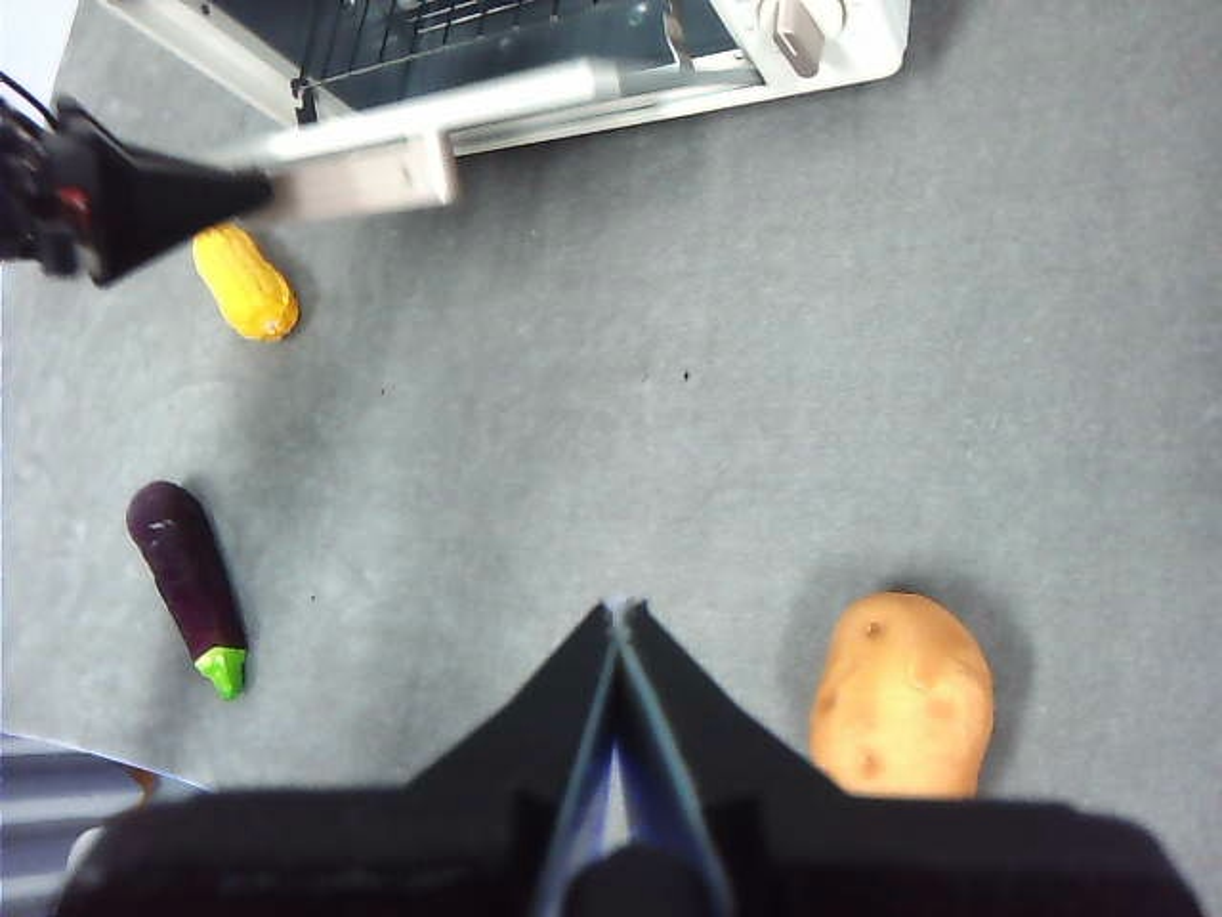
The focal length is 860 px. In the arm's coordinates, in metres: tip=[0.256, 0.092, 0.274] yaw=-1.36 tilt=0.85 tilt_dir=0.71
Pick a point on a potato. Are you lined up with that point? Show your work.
Potato: at (902, 715)
Going straight down, the gripper lands at: (901, 713)
Gap right in the image ≈ 0.000 m
Gap up in the image ≈ -0.001 m
Image right, in the arm's axes = (cos(yaw), sin(yaw)) = (cos(-1.36), sin(-1.36)) = (0.209, -0.978)
Image up, in the arm's axes = (-sin(yaw), cos(yaw)) = (0.978, 0.209)
Move = gap right × image right + gap up × image up = 0.000 × (0.209, -0.978) + (-0.001) × (0.978, 0.209) = (-0.001, 0.000) m
Goal = tip + move = (0.256, 0.092) + (-0.001, 0.000) = (0.255, 0.092) m
Length of the move = √((-0.001)² + 0.000²) = 0.001 m
Lined up (within 0.02 m)? 0.001 < 0.02, so yes
